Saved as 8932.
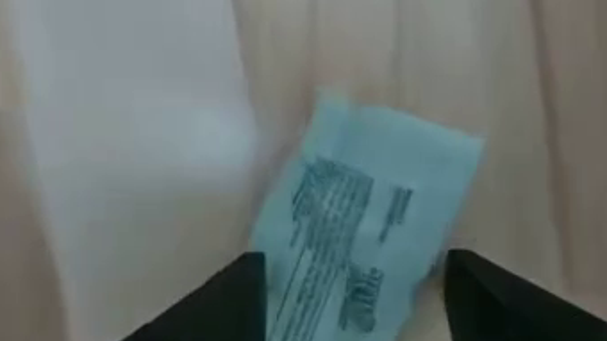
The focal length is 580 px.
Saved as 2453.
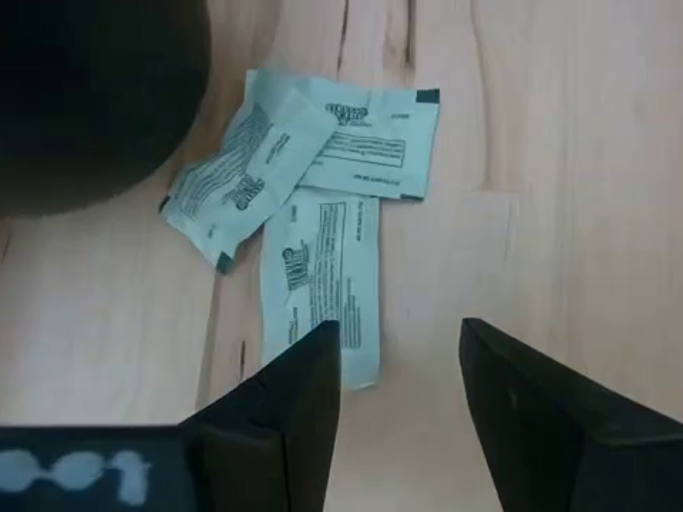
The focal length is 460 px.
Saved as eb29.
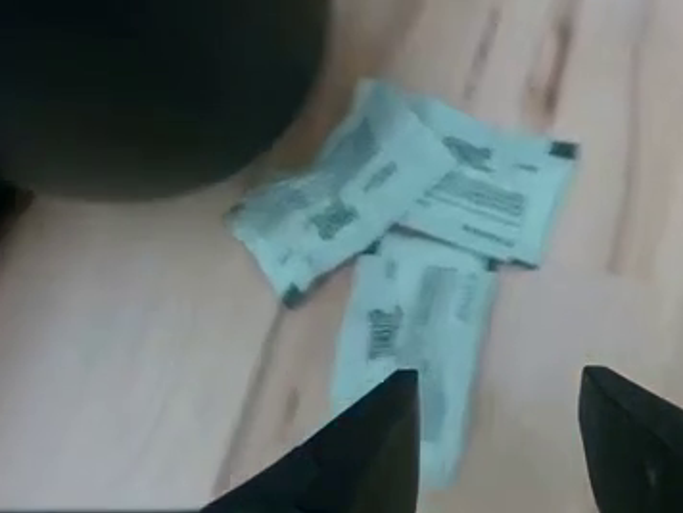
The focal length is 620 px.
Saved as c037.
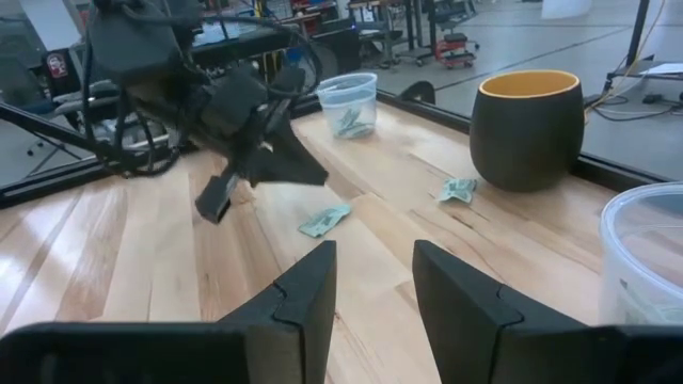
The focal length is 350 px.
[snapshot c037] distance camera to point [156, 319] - 30.5 cm
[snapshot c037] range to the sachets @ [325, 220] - 38.9 cm
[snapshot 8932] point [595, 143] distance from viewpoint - 10.7 cm
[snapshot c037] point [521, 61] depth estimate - 350.5 cm
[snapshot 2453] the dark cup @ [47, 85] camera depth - 9.1 cm
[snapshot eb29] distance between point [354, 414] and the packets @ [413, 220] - 7.8 cm
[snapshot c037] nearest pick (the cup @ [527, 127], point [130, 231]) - The cup @ [527, 127]
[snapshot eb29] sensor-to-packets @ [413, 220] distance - 15.4 cm
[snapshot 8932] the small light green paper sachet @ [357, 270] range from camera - 10.9 cm
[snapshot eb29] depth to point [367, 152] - 16.1 cm
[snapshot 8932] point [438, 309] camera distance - 11.2 cm
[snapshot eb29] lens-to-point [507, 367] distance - 14.1 cm
